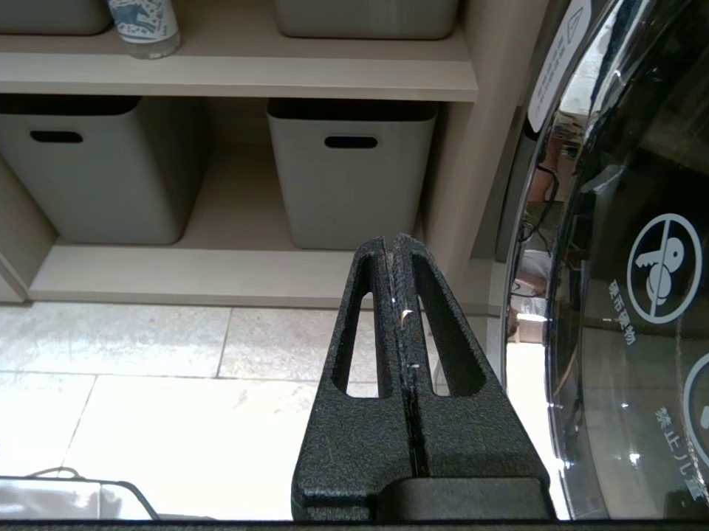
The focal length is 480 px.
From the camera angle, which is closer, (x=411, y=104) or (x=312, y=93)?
(x=312, y=93)

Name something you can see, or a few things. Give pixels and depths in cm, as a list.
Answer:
- washing machine (689, 244): 21.4 cm

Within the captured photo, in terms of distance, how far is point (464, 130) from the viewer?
0.604 m

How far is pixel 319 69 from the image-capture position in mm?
573

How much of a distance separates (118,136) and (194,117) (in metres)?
0.257

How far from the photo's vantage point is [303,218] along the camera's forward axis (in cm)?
85.9

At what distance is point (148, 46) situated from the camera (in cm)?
57.1

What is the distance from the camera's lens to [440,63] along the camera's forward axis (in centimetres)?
58.3

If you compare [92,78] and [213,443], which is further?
[213,443]

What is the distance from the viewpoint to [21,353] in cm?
82.0

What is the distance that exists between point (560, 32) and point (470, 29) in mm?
300

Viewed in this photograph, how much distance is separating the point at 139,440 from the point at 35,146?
19.20 inches

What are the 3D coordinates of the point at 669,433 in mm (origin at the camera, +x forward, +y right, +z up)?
(222, 148, -79)

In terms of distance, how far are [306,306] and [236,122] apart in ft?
1.546

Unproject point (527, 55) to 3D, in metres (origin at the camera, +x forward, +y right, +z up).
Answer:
(0.459, 0.167, 0.203)

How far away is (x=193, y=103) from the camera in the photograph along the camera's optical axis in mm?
944

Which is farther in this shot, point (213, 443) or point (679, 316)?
point (213, 443)

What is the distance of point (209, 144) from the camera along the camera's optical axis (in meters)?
1.069
